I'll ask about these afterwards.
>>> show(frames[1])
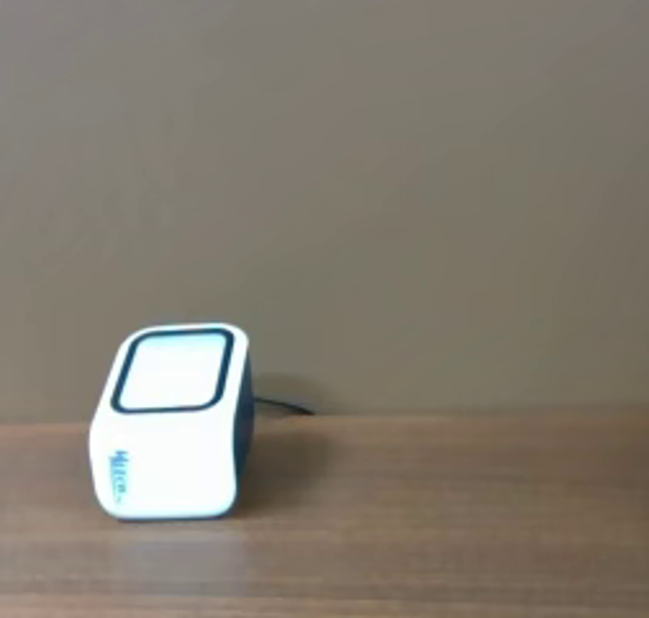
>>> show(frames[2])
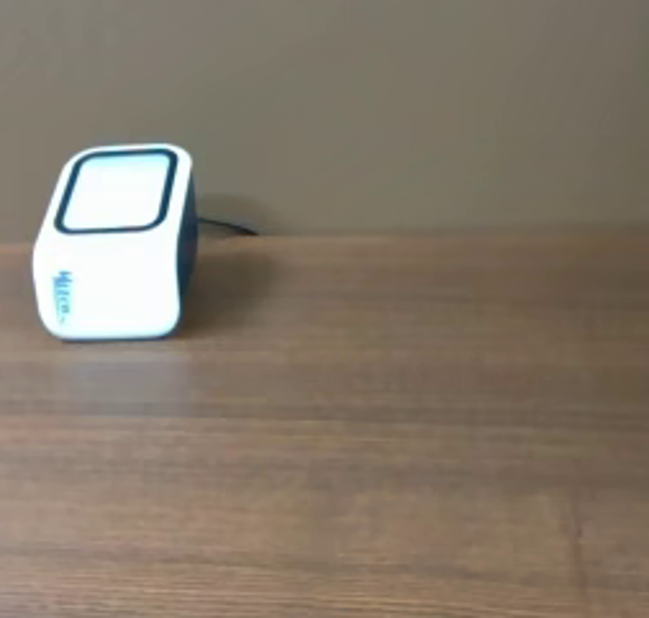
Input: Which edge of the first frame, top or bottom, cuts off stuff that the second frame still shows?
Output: bottom
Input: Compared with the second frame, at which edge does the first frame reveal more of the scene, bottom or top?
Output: top
